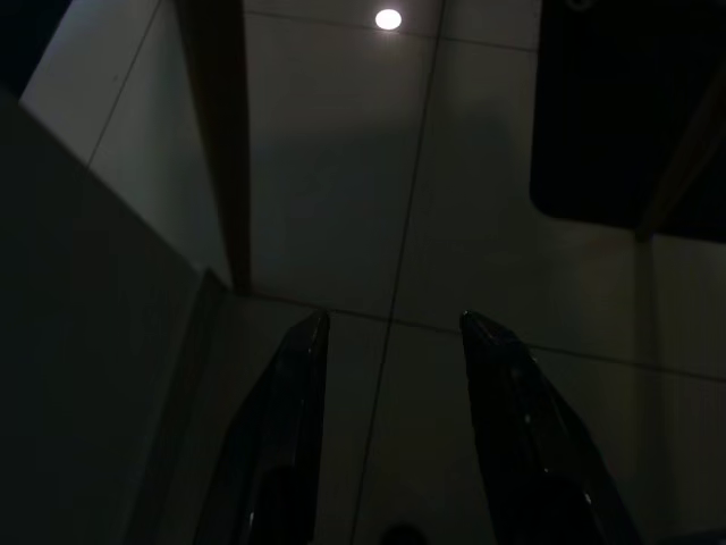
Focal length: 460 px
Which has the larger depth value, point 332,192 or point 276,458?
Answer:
Point 332,192
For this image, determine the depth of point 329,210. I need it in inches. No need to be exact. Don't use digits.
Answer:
Thirty-one inches
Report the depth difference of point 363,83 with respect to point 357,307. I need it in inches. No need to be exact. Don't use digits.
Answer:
Five inches
